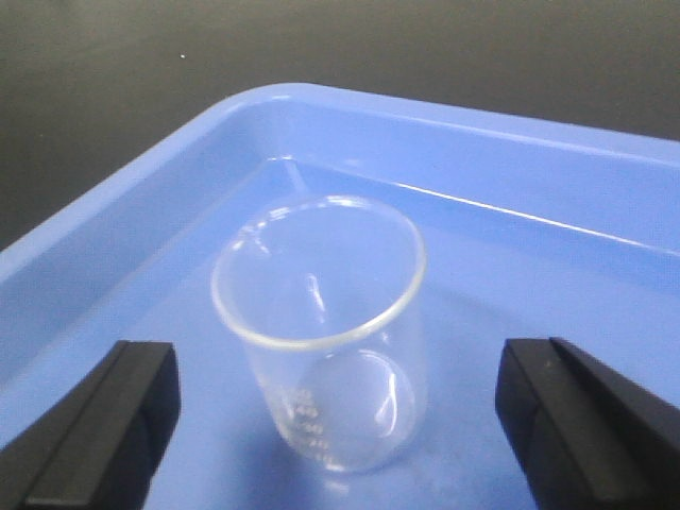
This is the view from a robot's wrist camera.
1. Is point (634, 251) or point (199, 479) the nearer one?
point (199, 479)
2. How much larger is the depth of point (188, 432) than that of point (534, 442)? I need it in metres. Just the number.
0.075
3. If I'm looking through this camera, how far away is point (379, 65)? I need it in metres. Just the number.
0.348
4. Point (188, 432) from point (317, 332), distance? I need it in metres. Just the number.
0.050
